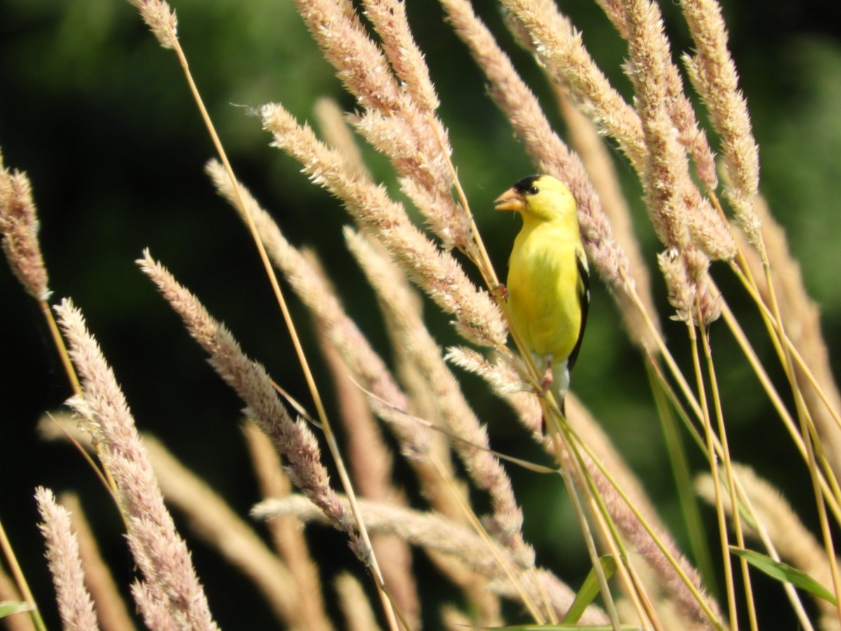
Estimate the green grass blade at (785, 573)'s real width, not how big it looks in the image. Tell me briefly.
Close to 0.007m.
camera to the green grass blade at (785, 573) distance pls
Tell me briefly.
Approximately 0.565m.
